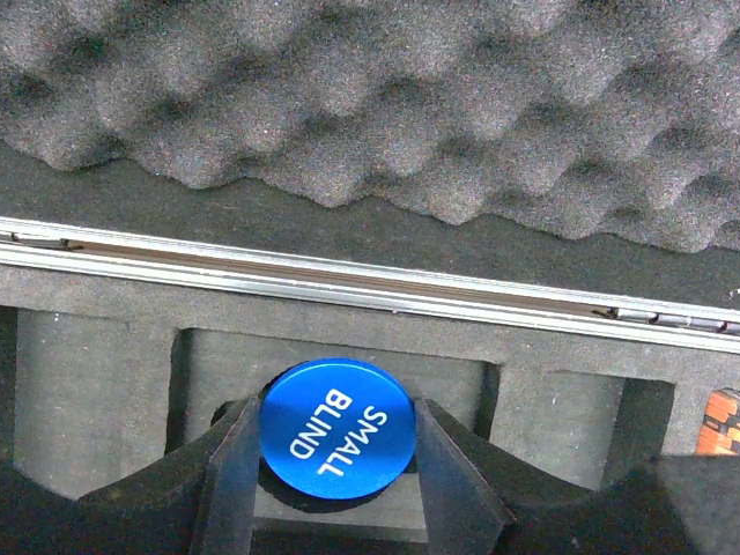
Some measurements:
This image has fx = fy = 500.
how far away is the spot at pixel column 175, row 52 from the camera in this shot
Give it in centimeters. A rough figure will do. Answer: 10 centimeters
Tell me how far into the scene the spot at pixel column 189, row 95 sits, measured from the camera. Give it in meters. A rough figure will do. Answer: 0.10 meters
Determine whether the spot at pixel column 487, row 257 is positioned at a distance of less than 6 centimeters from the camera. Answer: no
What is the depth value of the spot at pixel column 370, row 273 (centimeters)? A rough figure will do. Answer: 13 centimeters
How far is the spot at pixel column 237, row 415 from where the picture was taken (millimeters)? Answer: 120 millimeters
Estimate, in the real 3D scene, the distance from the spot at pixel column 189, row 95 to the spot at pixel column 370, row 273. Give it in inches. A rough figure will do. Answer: 2 inches
